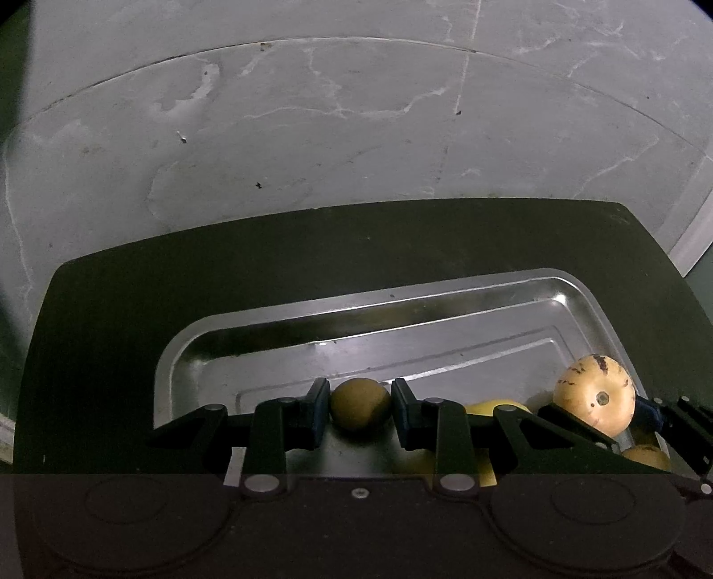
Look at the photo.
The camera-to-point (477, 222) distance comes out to 274 mm.
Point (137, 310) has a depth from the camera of 191 mm.
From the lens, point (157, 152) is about 181 mm away.
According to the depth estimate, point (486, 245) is 256 mm from the camera.
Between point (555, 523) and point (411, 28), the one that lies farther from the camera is point (411, 28).
